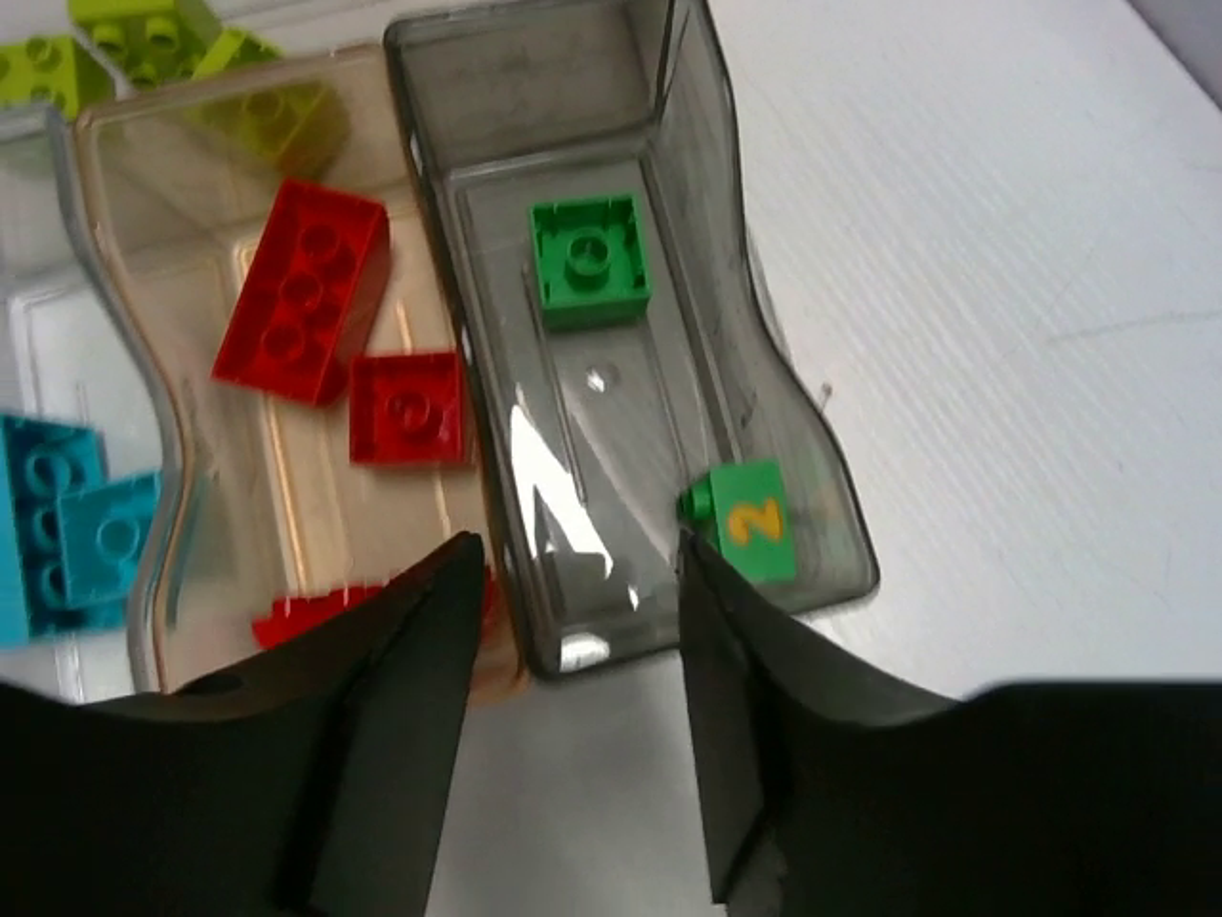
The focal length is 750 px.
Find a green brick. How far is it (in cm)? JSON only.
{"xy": [592, 268], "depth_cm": 22.3}
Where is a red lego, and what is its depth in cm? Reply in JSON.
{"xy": [319, 268], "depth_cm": 21.7}
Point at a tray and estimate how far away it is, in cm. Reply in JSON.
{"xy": [531, 104], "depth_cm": 21.9}
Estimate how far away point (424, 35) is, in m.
0.18
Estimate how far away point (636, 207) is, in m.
0.22
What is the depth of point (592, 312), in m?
0.23
